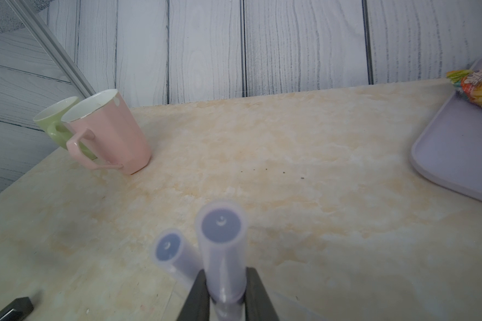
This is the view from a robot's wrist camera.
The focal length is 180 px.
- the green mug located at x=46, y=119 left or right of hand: left
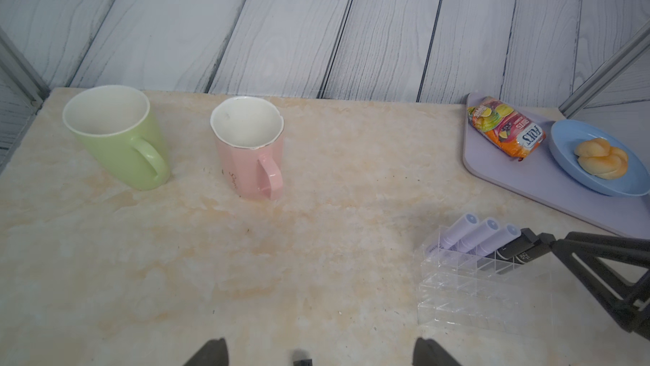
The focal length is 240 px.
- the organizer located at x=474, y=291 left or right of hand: right
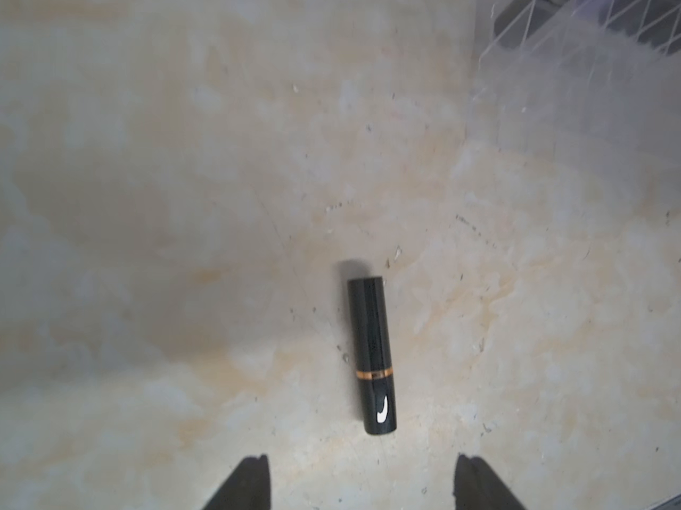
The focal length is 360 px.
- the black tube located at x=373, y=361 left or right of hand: right
